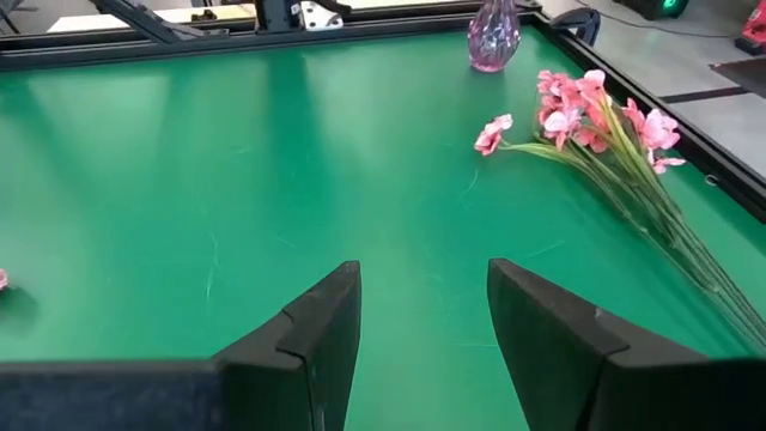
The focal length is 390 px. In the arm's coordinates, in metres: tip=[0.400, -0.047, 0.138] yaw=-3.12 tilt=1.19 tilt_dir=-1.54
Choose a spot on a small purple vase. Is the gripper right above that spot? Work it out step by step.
Small purple vase: pixel (493, 29)
Going straight down, the gripper lands: below the picture
Offset right in the picture: about 0.116 m
Offset up in the picture: about 0.399 m
Picture right, in the arm's axes = (cos(yaw), sin(yaw)) = (cos(-3.12), sin(-3.12)) = (-1.000, -0.022)
Picture up, in the arm's axes = (-sin(yaw), cos(yaw)) = (0.022, -1.000)
Move = offset right * picture right + offset up * picture up = 0.116 * (-1.000, -0.022) + 0.399 * (0.022, -1.000) = (-0.107, -0.402) m
New position = tip + move = (0.400, -0.047) + (-0.107, -0.402) = (0.293, -0.449) m
Distance to move = sqrt((-0.107)^2 + (-0.402)^2) = 0.416 m
Lined up (within 0.02 m)? 0.416 >= 0.02, so no
